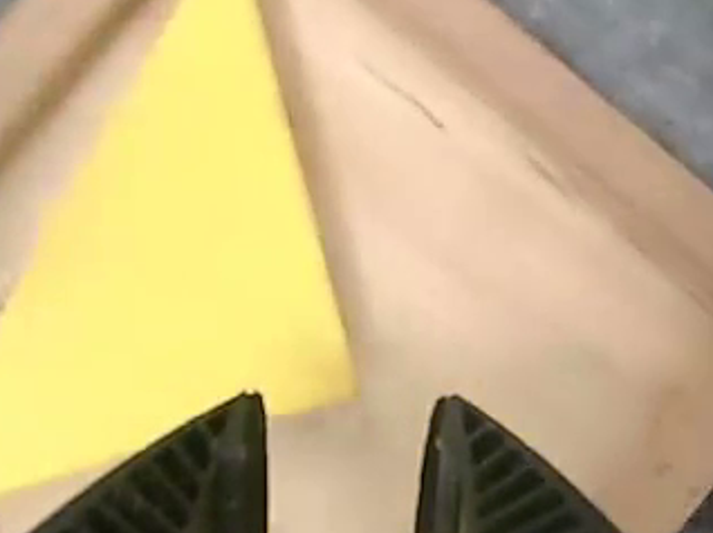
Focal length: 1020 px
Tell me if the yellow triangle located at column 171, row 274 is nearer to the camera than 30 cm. Yes.
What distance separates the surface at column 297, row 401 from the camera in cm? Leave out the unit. 15.2
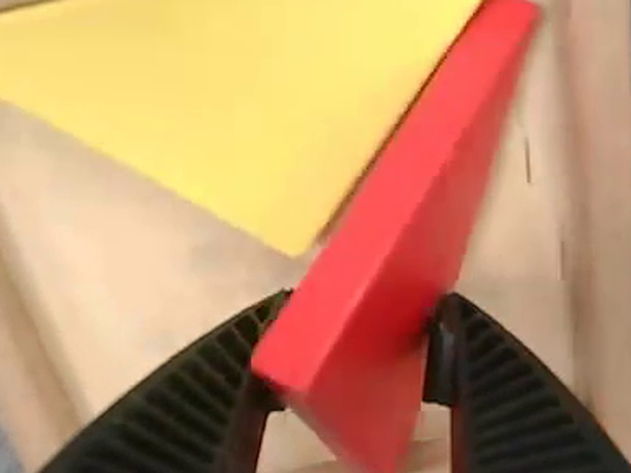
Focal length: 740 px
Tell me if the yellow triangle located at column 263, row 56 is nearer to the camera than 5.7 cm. No.
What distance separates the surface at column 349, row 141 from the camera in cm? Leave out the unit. 12.3
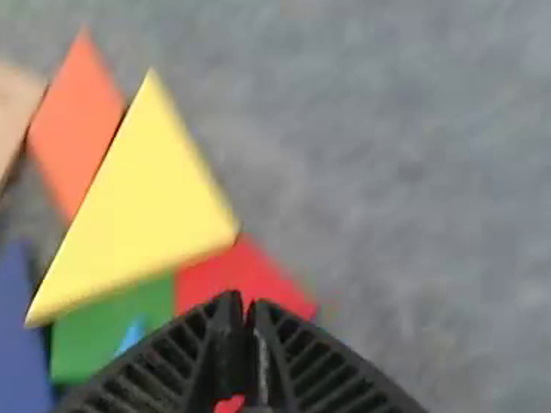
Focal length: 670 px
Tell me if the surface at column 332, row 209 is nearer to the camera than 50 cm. Yes.
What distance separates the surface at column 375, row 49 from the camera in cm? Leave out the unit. 29.1
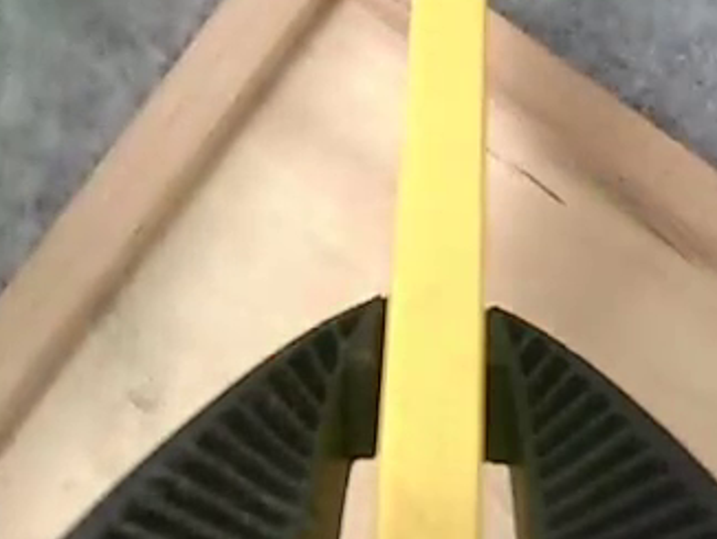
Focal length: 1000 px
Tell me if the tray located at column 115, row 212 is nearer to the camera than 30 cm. Yes.
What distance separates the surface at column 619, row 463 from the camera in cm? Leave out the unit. 9.8
